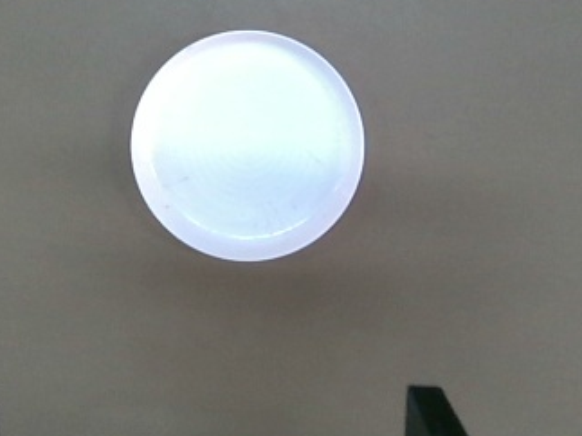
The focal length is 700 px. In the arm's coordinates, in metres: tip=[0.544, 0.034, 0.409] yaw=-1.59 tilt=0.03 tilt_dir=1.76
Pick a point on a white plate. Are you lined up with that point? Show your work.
White plate: at (244, 148)
Spot straight below the gripper: (248, 162)
Error right in the picture ~ -0.003 m
Error up in the picture ~ 0.011 m
Picture right, in the arm's axes = (cos(yaw), sin(yaw)) = (cos(-1.59), sin(-1.59)) = (-0.019, -1.000)
Picture up, in the arm's axes = (-sin(yaw), cos(yaw)) = (1.000, -0.019)
Move = error right * picture right + error up * picture up = -0.003 * (-0.019, -1.000) + 0.011 * (1.000, -0.019) = (0.011, 0.003) m
Target = tip + move = (0.544, 0.034) + (0.011, 0.003) = (0.555, 0.037) m
Length of the move = sqrt(0.011**2 + 0.003**2) = 0.011 m
Lined up (within 0.02 m)? 0.011 < 0.02, so yes
